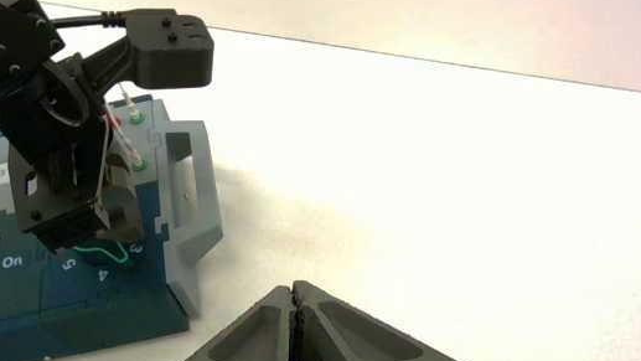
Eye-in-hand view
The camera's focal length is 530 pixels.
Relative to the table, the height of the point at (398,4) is seven centimetres.
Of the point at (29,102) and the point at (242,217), the point at (29,102) is higher.
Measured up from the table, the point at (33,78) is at twenty-six centimetres.
